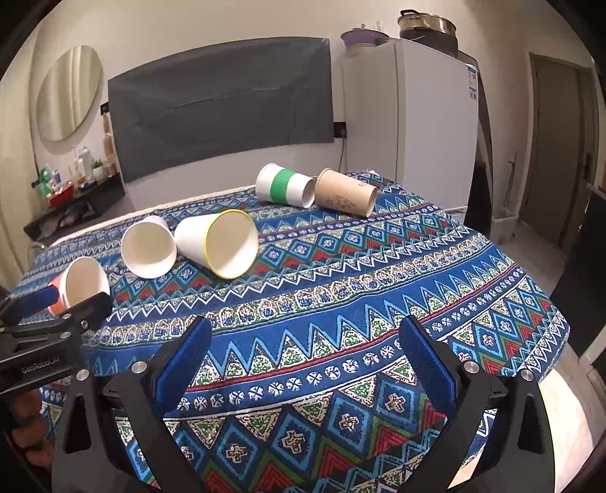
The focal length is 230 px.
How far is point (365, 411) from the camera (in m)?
0.12
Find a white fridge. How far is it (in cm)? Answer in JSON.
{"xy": [411, 98], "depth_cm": 61.9}
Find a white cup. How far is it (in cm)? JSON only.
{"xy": [148, 248], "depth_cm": 25.8}
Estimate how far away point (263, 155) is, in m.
1.09
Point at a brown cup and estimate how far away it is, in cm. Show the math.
Position in the image: (345, 194)
Edge pixels: (340, 211), (349, 176)
Size in the image = √((349 - 340)² + (211 - 176)²) = 36 px
True size ≈ 5.7 cm
Distance = focal length · true size / size in the image = 230 · 5.7 / 36 = 36.4 cm
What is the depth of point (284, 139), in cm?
107.5
